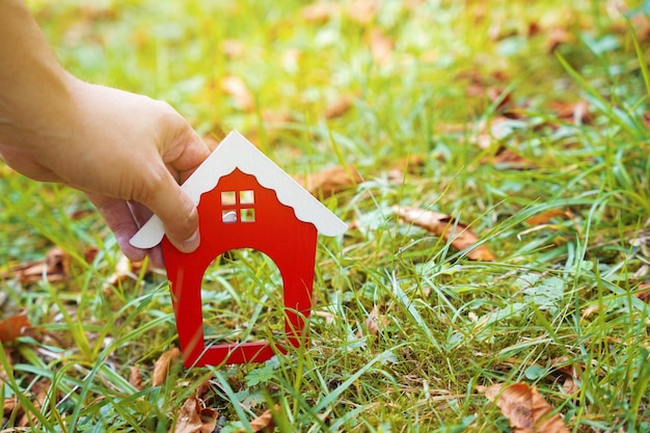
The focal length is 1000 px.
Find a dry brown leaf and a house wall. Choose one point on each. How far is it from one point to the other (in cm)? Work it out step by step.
Dry brown leaf: at (445, 231), depth ≈ 63.2 cm
House wall: at (234, 236), depth ≈ 56.2 cm
Offset in the image plane ≈ 12.8 cm
Depth offset = 63.2 - 56.2 = 7.0 cm
Total distance = √(offset in the image plane² + depth offset²) = √(12.8² + 7.0²) = 14.6 cm
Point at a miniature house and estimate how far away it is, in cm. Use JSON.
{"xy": [243, 223], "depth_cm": 56.0}
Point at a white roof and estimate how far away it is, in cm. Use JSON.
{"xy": [263, 174], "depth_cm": 54.5}
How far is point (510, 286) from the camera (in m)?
0.607
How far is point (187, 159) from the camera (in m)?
0.588
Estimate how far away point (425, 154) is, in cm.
78.1
